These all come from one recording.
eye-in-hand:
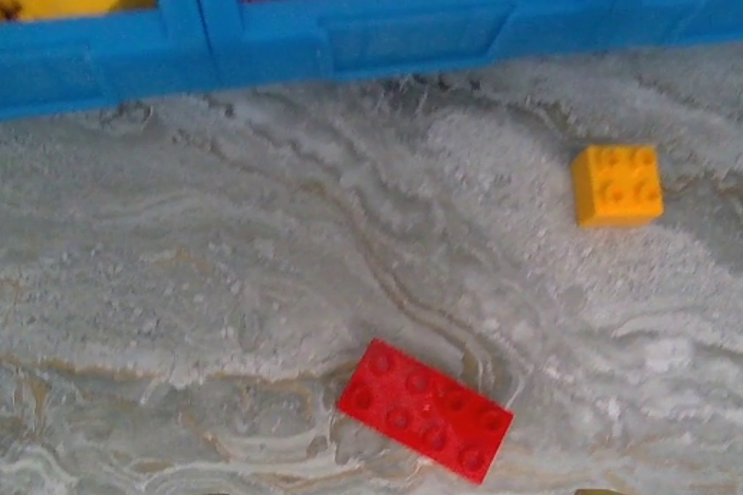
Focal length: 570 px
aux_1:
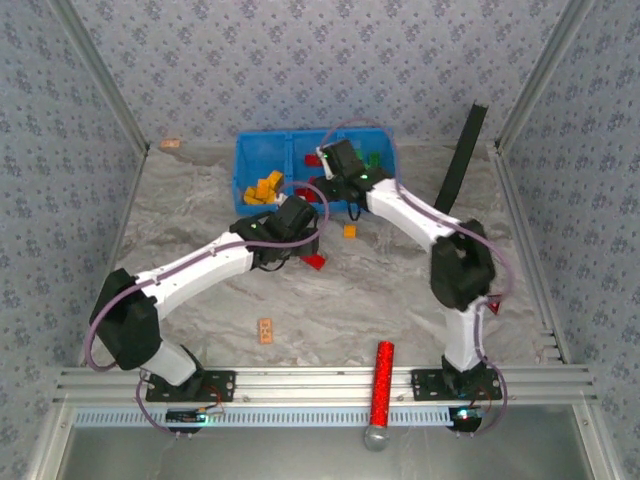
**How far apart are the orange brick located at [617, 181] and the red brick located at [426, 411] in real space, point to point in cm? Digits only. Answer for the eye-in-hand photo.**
12.9

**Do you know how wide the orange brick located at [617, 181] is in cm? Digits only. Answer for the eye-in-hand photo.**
3.8

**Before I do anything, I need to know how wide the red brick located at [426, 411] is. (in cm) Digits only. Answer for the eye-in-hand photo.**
3.1

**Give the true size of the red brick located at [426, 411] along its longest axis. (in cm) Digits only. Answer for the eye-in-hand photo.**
6.4

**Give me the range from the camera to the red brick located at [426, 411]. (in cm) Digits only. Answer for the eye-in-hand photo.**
21.8

